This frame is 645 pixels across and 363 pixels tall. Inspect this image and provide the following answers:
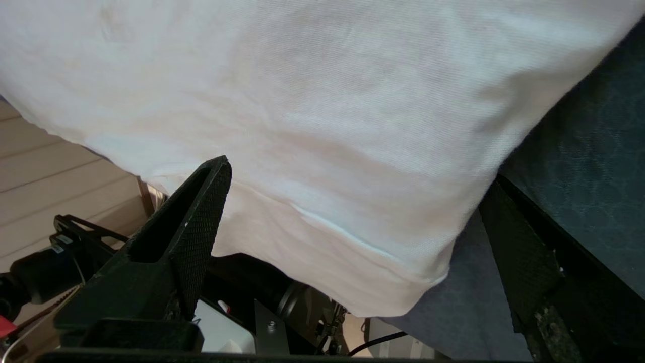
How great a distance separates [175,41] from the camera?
6.98 inches

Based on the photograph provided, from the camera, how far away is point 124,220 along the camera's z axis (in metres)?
1.594

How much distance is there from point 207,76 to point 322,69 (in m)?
0.073

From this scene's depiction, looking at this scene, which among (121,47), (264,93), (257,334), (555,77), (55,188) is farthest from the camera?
(55,188)

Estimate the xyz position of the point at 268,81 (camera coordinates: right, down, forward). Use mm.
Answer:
(-25, -46, 144)

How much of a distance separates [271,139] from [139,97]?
0.125 m

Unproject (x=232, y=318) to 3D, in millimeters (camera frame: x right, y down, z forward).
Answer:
(-114, 166, 398)

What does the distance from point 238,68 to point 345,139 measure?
0.215 ft

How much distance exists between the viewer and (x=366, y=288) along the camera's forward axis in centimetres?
16.4

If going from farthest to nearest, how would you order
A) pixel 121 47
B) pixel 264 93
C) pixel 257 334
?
pixel 257 334
pixel 121 47
pixel 264 93

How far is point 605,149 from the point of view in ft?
0.342

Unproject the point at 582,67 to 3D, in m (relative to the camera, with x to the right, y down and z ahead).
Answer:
(0.066, -0.030, 0.083)

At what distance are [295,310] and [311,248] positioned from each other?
323 mm

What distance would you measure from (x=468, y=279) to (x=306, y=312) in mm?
369

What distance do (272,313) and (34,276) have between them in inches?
16.35

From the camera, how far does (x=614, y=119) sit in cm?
9.9

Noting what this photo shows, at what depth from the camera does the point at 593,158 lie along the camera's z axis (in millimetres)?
107

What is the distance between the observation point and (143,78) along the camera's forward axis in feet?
0.679

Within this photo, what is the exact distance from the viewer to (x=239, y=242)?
220 mm

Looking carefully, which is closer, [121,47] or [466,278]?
[466,278]

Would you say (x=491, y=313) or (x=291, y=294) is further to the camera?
(x=291, y=294)

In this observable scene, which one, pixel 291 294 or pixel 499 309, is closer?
pixel 499 309

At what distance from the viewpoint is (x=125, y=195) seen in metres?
1.556
